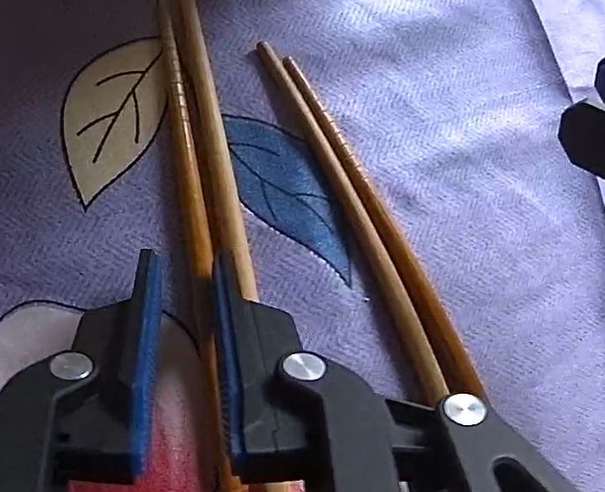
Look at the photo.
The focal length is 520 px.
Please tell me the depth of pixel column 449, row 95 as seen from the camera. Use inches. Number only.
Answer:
6.7
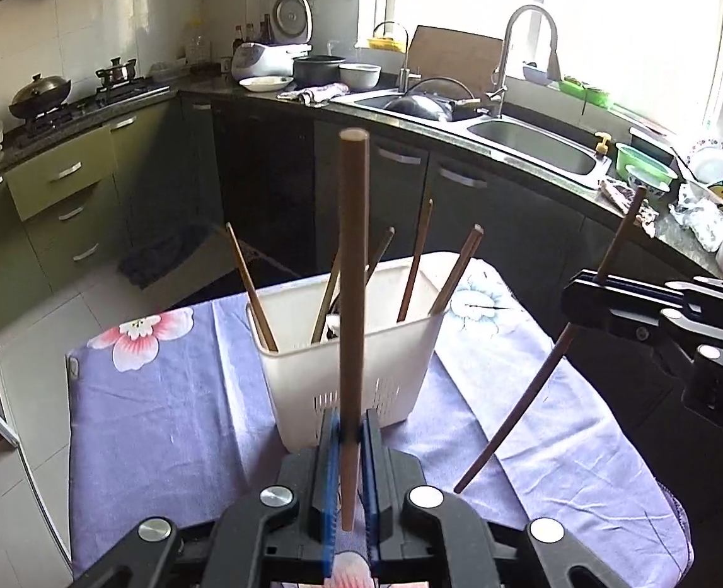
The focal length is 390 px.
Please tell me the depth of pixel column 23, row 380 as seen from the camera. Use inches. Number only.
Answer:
44.5
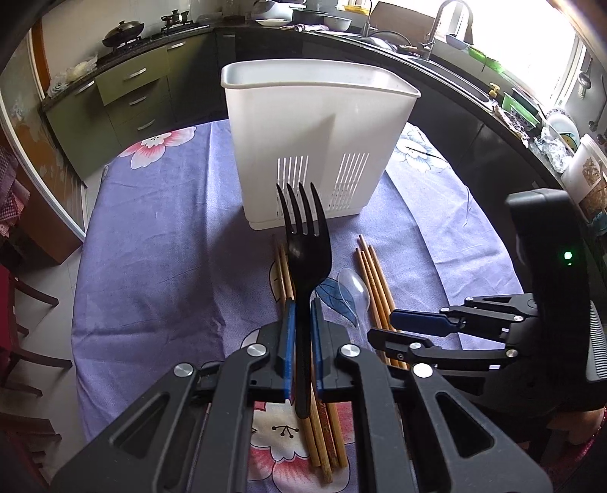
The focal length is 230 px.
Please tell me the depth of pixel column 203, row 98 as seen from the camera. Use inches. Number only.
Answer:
55.6
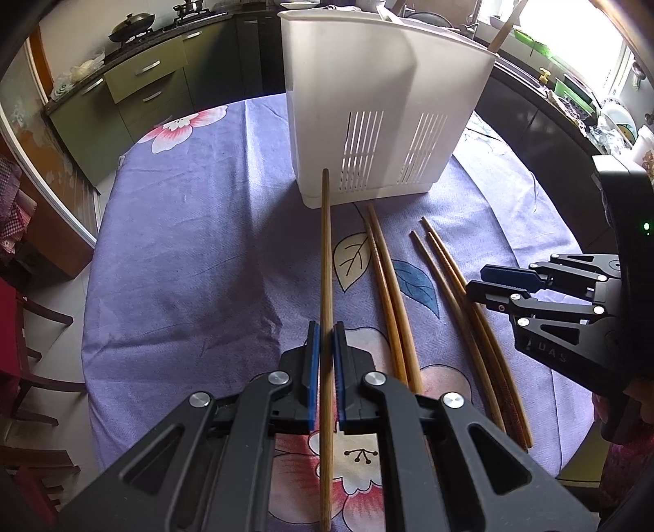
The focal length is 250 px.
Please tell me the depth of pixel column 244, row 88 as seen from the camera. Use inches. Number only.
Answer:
56.1
